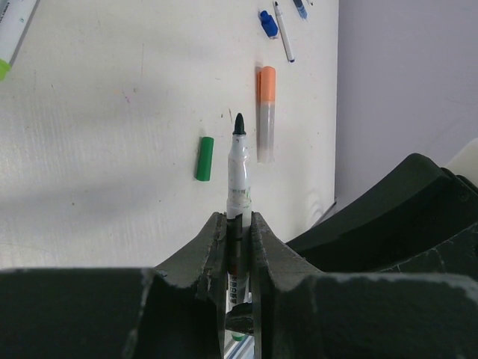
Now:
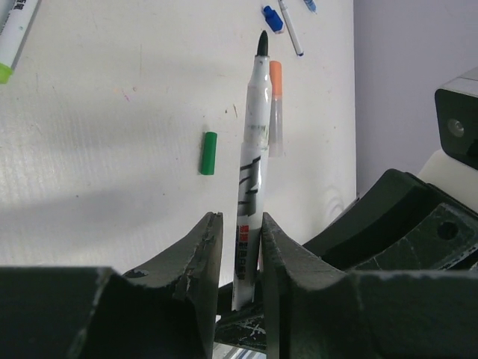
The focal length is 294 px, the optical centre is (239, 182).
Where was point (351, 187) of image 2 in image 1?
[330, 192]
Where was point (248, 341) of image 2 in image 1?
moved
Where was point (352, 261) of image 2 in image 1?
hidden
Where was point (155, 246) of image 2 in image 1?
[150, 254]
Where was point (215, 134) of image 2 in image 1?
[212, 140]
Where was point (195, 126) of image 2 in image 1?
[192, 131]
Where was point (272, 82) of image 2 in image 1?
[267, 88]
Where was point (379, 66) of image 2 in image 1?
[361, 75]
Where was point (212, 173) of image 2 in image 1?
[208, 179]
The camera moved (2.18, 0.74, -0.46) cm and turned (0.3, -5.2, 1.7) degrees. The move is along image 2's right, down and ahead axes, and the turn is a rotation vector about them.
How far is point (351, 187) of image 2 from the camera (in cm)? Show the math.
Same point in image 1: (330, 192)
Lens distortion: small
Corrected for the turn = (330, 192) rotated by (-0.3, 5.2, -1.7) degrees = (360, 191)
Parallax in x = 360 - 351 = 9 px, too small to triangulate
Estimated depth ≈ 70.8 cm
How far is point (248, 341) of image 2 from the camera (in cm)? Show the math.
Same point in image 1: it moved, so can't triangulate
Estimated depth ≈ 13.8 cm
